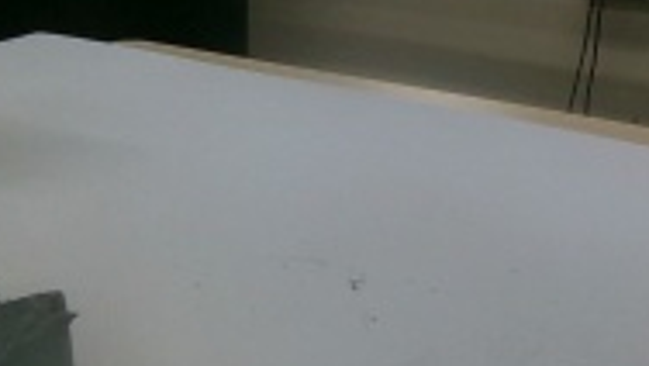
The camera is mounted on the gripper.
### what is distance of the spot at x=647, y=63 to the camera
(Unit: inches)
57.4 inches.

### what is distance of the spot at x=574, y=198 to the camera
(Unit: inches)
14.1 inches.

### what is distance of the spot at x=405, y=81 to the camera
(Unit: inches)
67.0 inches.

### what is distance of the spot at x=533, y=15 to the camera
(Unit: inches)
60.0 inches.

